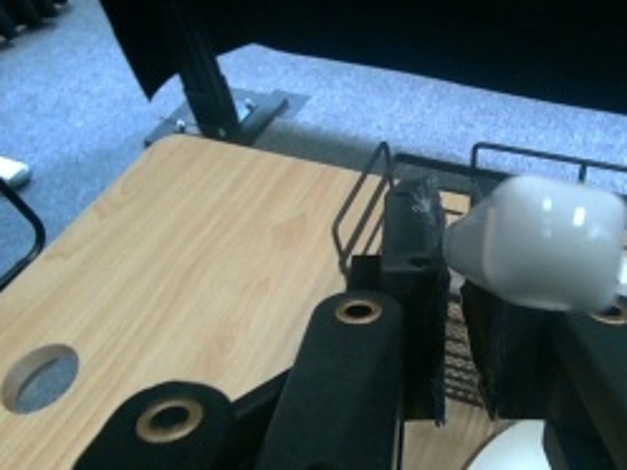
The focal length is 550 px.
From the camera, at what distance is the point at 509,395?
0.08 metres

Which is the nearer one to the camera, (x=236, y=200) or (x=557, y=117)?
(x=236, y=200)

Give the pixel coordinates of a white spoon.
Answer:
(539, 246)

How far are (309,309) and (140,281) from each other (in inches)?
5.37

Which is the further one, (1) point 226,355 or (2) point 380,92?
(2) point 380,92

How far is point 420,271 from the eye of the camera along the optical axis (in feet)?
0.27

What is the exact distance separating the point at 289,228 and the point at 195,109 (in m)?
1.19

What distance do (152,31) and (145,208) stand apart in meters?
1.03

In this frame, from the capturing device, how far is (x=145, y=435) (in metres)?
0.06

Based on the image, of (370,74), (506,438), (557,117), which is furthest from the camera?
(370,74)

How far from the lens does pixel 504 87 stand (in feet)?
3.94

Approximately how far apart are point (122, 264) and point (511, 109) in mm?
1276

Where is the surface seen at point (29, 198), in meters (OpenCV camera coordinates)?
(-0.717, -0.097, 1.527)

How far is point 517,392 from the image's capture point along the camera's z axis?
3.10 inches

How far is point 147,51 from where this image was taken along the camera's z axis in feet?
4.59

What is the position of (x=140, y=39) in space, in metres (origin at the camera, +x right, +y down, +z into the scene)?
(-0.407, -0.470, 1.367)

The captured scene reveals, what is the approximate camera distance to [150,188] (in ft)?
1.68

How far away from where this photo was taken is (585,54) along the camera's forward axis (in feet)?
3.41
